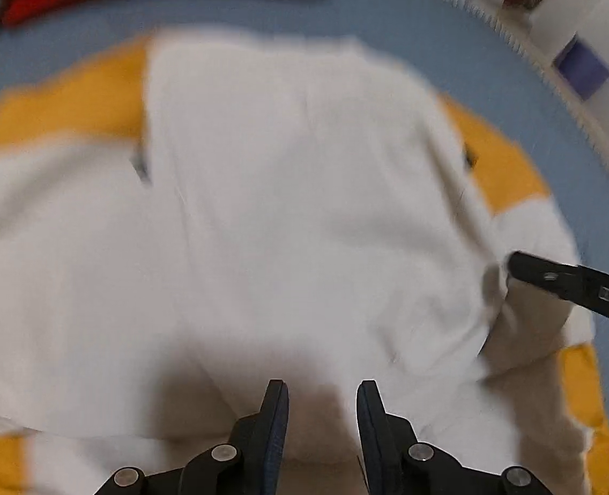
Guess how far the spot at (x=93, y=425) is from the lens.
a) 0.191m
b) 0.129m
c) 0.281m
b) 0.129m
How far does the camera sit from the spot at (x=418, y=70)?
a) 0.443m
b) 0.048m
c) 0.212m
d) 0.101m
a) 0.443m
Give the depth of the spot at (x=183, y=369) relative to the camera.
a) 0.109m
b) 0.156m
b) 0.156m
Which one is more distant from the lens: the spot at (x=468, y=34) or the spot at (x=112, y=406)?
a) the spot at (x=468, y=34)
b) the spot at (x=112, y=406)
a) the spot at (x=468, y=34)
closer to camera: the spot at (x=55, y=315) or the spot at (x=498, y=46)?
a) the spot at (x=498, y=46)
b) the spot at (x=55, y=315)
b) the spot at (x=55, y=315)
